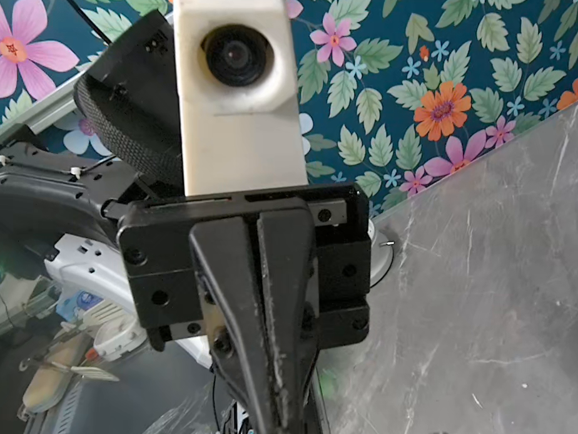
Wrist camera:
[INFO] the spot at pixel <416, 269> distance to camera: 23.4 in
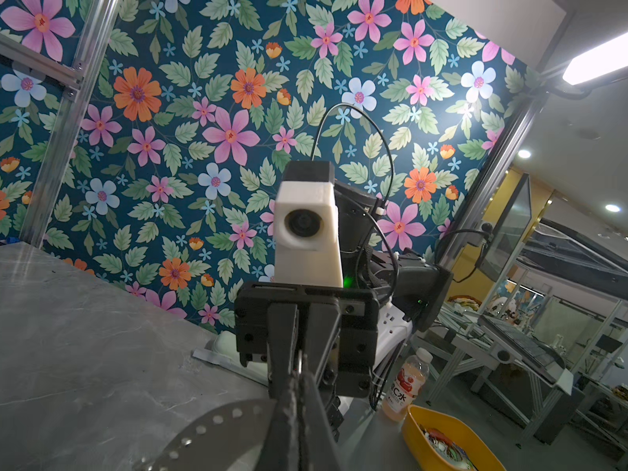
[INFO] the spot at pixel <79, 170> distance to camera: 26.0 in
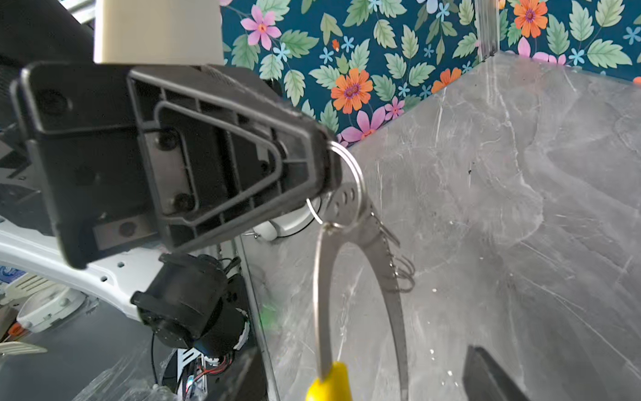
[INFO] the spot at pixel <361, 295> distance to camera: 16.7 in
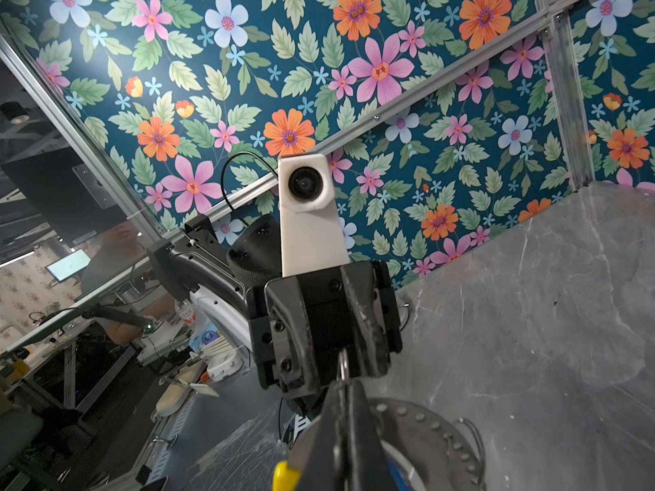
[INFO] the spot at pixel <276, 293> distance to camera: 6.2 in
